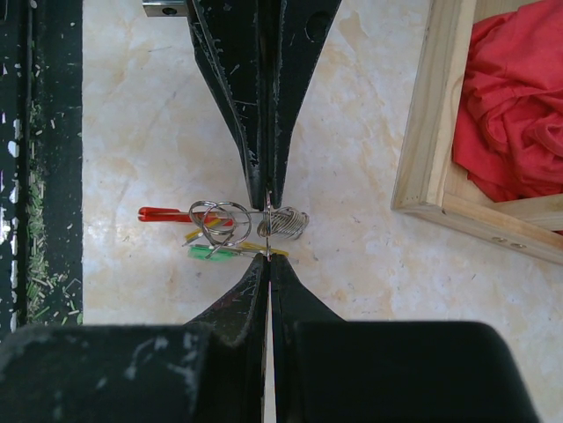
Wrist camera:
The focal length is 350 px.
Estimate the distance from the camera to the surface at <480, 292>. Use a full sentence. The surface at <480, 292> appears at a camera distance of 35.2 cm.
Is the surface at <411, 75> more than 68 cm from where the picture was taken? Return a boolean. False
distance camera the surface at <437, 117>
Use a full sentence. Along the camera's viewing axis, the surface at <437, 117> is 30.2 cm out.
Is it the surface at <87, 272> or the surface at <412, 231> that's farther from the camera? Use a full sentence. Given the surface at <87, 272> and the surface at <412, 231>, the farther one from the lens is the surface at <412, 231>.
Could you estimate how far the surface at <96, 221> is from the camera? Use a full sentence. The camera sees the surface at <96, 221> at a depth of 26.2 cm.
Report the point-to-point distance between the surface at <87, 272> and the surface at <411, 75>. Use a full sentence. From the surface at <87, 272> to the surface at <411, 75> it is 35.3 cm.
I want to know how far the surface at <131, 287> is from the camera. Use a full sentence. The range from the camera to the surface at <131, 287> is 26.4 cm.
